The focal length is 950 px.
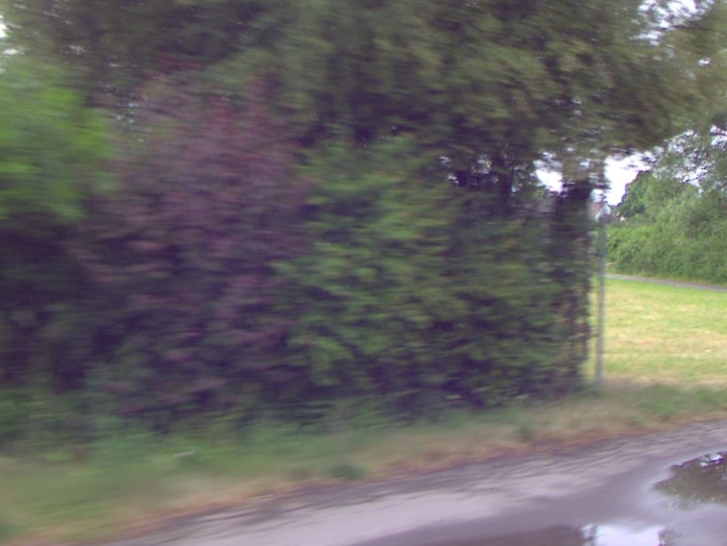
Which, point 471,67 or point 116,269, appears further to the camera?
point 471,67

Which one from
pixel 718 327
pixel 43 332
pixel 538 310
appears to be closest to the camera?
pixel 43 332

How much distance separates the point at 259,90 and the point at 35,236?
2.06 metres

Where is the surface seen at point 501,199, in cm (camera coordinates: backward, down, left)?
(-1066, -78, -151)

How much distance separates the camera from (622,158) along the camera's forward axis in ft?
34.7

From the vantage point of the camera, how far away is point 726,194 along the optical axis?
169 ft

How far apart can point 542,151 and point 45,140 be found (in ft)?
14.2

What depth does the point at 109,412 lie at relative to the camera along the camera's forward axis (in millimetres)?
6473

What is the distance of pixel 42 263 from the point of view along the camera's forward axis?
6973mm

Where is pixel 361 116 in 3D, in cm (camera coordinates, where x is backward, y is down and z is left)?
(-868, -136, 3)

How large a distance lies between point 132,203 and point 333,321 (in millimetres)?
1723

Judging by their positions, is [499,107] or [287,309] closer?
[287,309]

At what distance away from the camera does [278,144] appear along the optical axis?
7995mm

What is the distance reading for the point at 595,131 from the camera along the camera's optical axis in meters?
8.84

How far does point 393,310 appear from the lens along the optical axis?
7450 mm

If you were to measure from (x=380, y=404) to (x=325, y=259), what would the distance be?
169cm

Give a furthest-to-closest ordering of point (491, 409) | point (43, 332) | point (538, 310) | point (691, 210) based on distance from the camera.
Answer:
point (691, 210)
point (538, 310)
point (491, 409)
point (43, 332)

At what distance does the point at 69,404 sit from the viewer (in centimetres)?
661

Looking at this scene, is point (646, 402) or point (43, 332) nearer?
point (43, 332)

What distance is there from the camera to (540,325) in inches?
385

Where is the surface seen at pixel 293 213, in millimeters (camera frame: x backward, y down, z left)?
(-7662, -458, 569)

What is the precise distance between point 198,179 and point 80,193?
0.84m

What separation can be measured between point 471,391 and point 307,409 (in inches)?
99.6
